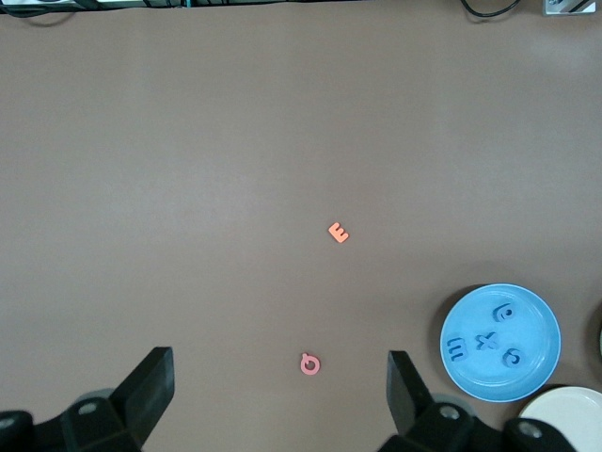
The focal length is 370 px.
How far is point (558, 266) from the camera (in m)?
0.619
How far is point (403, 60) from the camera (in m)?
0.616
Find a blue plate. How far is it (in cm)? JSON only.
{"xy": [500, 333], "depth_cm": 61.6}
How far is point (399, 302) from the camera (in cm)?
62.6
